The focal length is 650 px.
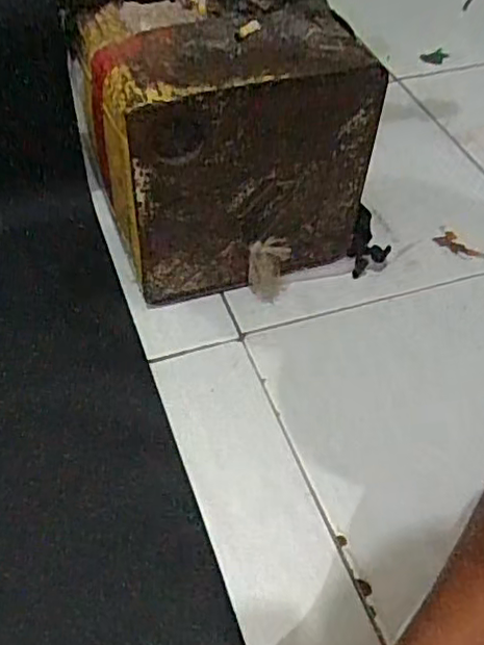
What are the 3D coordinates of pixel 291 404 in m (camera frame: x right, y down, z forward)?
(0.047, 0.078, 0.618)

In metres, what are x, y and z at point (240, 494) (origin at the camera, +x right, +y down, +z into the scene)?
(-0.001, 0.148, 0.554)

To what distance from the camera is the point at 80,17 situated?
1.967 ft

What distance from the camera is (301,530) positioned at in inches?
21.07

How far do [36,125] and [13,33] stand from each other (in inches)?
4.08

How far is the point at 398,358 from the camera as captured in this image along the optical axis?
2.191ft

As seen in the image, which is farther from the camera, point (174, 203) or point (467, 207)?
point (467, 207)

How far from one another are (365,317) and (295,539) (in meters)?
0.26

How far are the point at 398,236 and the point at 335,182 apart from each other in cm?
15.0

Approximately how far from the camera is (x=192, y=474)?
0.56 meters

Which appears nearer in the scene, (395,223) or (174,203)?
(174,203)

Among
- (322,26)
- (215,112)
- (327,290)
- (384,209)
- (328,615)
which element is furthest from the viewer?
(384,209)

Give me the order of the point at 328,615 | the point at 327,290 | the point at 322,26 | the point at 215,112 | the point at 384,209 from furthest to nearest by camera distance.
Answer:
the point at 384,209 > the point at 327,290 > the point at 322,26 > the point at 215,112 > the point at 328,615

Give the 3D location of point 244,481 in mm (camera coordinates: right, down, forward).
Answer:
(2, 139, 564)

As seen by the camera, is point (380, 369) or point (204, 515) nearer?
point (204, 515)

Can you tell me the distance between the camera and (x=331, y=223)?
2.248ft

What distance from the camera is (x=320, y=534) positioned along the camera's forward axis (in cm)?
53.2

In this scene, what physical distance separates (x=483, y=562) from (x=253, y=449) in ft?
0.79

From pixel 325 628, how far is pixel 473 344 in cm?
33.4

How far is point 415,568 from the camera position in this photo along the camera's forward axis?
518 mm

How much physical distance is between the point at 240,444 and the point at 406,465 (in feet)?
0.49

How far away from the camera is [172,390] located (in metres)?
0.62

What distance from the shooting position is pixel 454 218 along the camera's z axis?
0.81 meters
